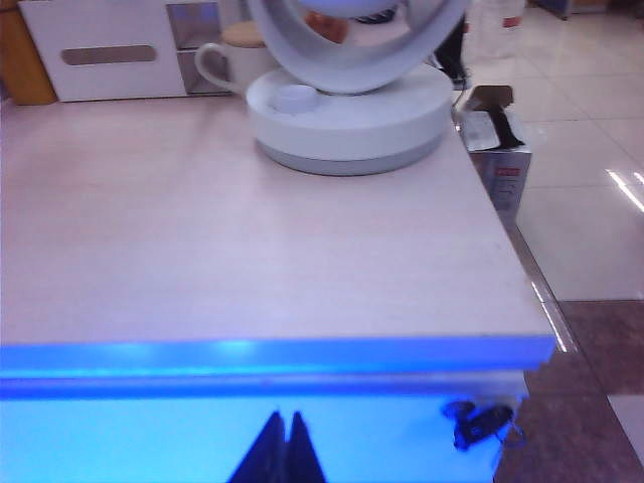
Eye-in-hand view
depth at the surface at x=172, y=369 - 285 mm
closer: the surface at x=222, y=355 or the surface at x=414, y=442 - the surface at x=222, y=355
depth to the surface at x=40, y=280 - 323 mm
